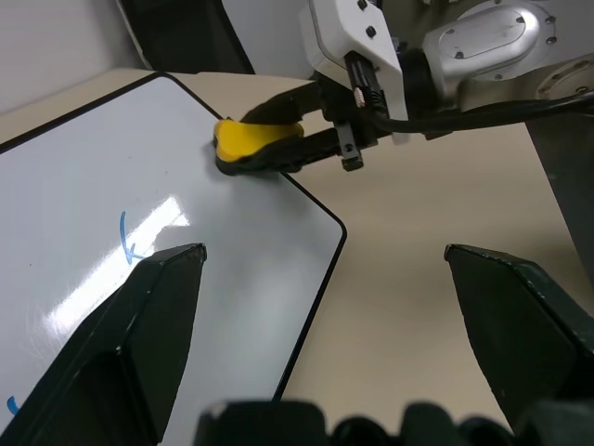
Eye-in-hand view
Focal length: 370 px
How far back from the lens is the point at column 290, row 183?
0.304 meters
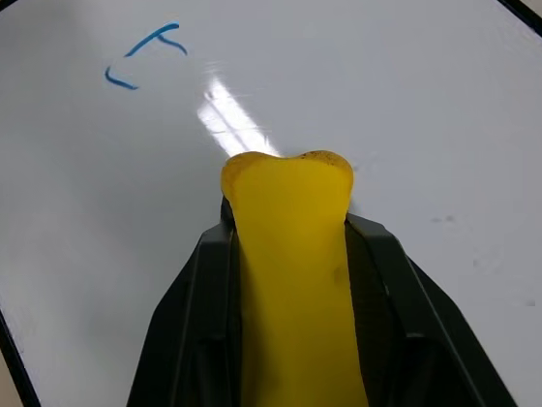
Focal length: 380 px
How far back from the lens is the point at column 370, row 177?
0.126 meters
